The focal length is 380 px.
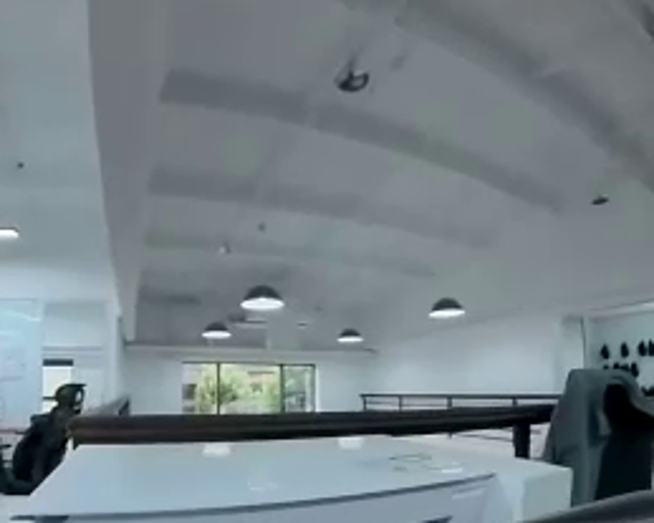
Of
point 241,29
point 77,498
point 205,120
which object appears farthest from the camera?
point 205,120

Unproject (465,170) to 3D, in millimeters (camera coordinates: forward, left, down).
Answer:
(5502, -1915, -1301)

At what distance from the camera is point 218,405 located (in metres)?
7.080

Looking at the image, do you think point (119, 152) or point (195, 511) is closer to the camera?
point (195, 511)

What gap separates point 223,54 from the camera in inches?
144.69

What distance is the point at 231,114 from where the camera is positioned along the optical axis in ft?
14.485

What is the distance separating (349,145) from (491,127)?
175.8 cm

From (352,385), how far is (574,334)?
454.8 cm

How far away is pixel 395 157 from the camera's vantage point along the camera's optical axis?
5.426m

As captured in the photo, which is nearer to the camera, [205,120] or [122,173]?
[122,173]

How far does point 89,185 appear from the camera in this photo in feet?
17.245

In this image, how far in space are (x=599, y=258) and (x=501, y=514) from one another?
7.232 m

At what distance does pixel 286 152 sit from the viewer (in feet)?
17.037

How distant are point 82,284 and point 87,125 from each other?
3.136 m

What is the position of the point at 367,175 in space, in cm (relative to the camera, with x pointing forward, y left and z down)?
(580.0, -58.7, -124.6)

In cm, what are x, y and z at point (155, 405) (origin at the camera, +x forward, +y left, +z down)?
(670.5, 342.1, 276.4)

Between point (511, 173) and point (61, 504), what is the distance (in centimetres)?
647.5

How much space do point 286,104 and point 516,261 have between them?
5090 millimetres

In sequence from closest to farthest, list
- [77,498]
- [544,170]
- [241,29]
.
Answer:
1. [77,498]
2. [241,29]
3. [544,170]

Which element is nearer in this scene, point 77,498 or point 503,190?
point 77,498

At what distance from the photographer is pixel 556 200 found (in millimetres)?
6380

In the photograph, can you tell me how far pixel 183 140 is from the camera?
4.677 m

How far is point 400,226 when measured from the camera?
679.7 cm
